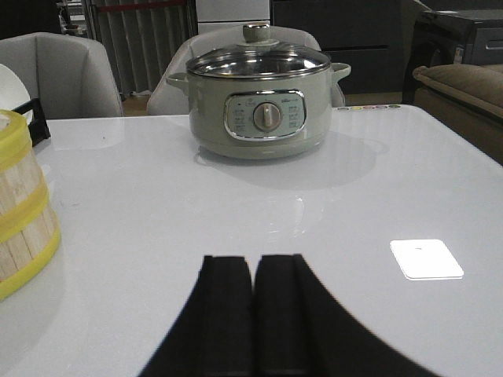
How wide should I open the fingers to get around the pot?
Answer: roughly 252mm
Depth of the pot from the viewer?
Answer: roughly 545mm
